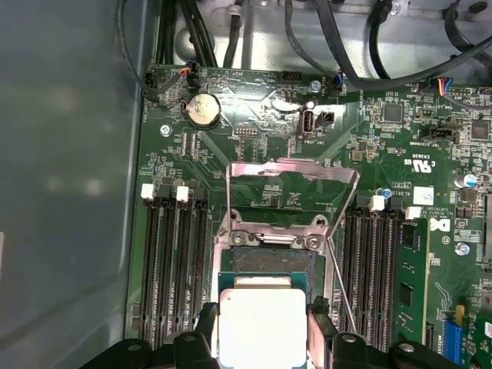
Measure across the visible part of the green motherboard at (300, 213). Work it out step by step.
True size: about 22.5 cm
Endpoints: (135, 203), (485, 226)
Size in pixels = sqrt((485 - 135)^2 + (226 - 203)^2) = 351 px
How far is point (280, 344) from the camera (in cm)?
14.2
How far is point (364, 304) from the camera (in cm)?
19.0
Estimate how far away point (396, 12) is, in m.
0.215
